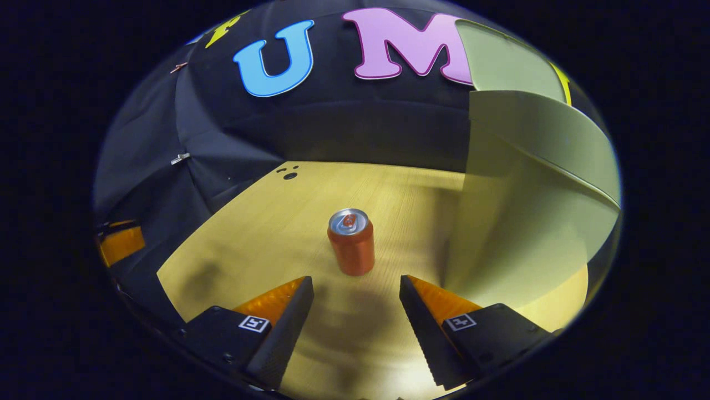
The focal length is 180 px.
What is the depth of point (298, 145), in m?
0.615
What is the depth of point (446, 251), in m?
0.297
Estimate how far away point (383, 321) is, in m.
0.209
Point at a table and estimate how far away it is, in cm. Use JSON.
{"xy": [267, 222], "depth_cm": 42.5}
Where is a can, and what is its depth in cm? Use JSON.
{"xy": [351, 242], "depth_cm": 22.7}
